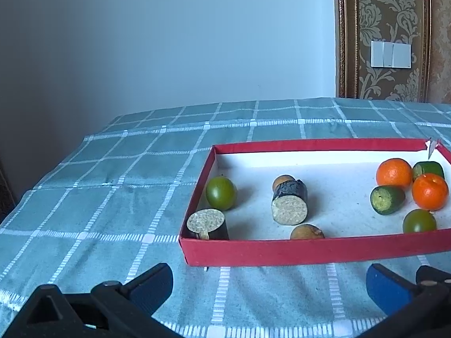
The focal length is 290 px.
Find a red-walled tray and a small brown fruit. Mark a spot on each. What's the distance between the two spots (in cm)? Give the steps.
Red-walled tray: pixel (336, 169), depth ~ 37.0 cm
Small brown fruit: pixel (303, 231), depth ~ 24.1 cm
Offset across the image ~ 8.5 cm
Depth offset = 37.0 - 24.1 = 12.9 cm
Straight-line distance = sqrt(offset across the image**2 + depth offset**2) = sqrt(8.5**2 + 12.9**2) = 15.4 cm
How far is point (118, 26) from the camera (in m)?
0.67
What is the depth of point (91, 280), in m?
0.23
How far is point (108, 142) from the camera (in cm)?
52.5
